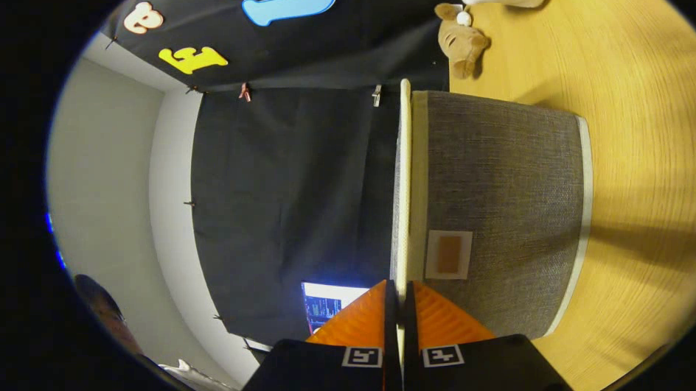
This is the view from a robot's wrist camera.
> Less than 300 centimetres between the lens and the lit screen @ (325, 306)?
Yes
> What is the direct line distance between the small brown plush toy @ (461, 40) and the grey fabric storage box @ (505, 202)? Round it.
About 40 centimetres apart.
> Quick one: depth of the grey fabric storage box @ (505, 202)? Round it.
Maybe 14 centimetres.
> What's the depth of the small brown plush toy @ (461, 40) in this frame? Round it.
Close to 32 centimetres.
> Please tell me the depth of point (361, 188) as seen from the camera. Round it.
Roughly 107 centimetres.
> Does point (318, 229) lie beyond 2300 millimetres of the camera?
No
